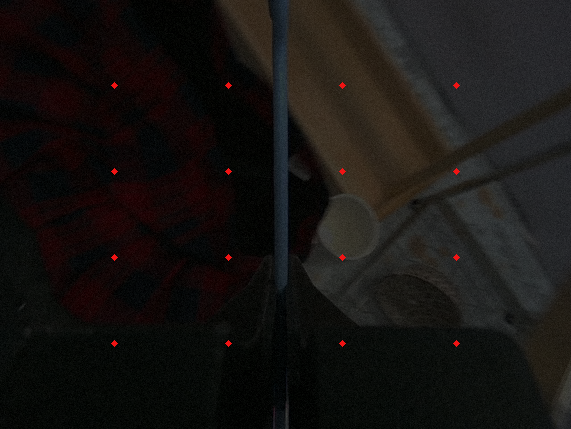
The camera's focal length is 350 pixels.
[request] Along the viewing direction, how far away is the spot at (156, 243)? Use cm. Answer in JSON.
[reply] {"result_cm": 43.6}
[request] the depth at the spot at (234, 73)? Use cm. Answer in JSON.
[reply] {"result_cm": 35.3}
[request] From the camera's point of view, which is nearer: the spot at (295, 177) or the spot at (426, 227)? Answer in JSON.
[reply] {"result": "spot at (295, 177)"}
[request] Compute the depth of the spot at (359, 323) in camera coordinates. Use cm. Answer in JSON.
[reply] {"result_cm": 50.9}
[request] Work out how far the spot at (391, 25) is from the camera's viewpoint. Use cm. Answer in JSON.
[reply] {"result_cm": 71.3}
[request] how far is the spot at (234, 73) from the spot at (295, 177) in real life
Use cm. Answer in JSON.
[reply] {"result_cm": 12.4}
